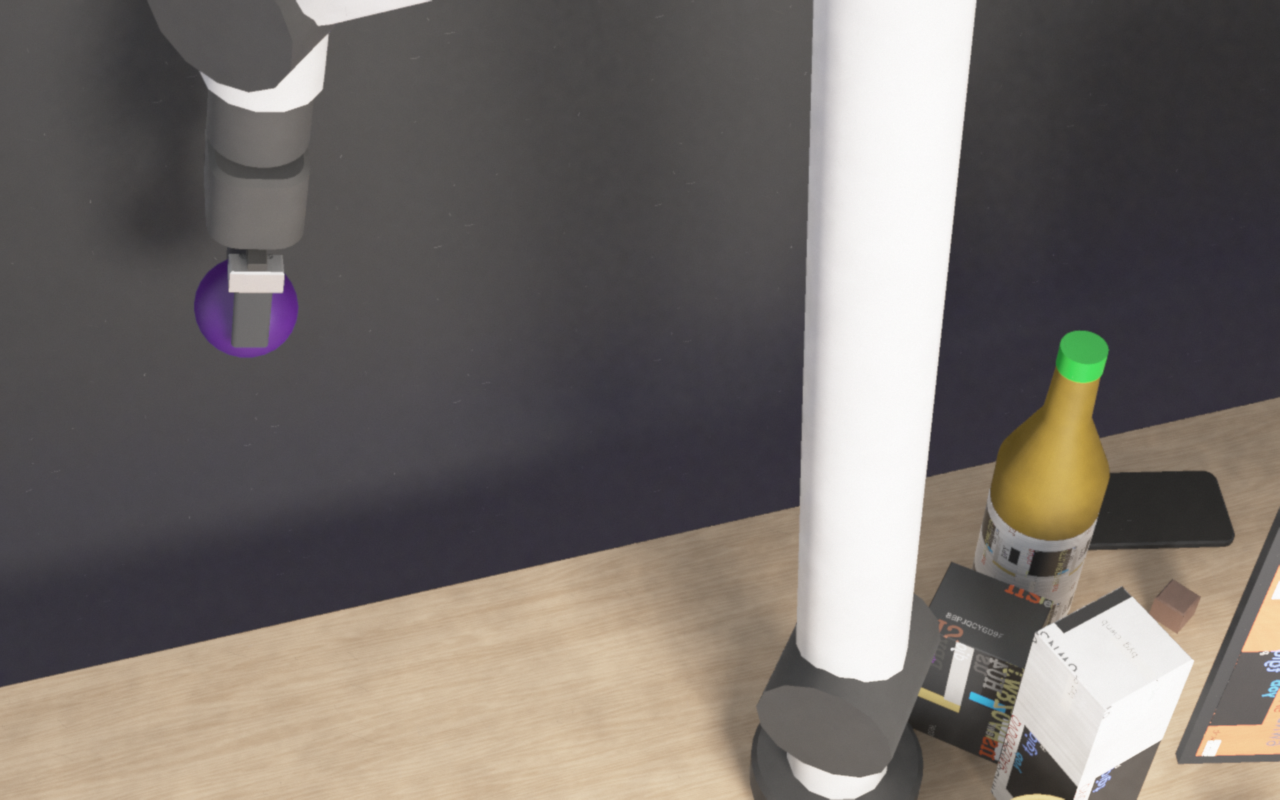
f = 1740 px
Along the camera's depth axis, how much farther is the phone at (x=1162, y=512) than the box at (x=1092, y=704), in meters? Roughly 0.33 m
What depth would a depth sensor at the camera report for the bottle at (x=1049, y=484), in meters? Roughly 1.16 m
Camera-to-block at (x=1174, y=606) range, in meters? Roughly 1.30 m
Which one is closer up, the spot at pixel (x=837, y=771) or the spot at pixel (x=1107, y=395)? The spot at pixel (x=837, y=771)
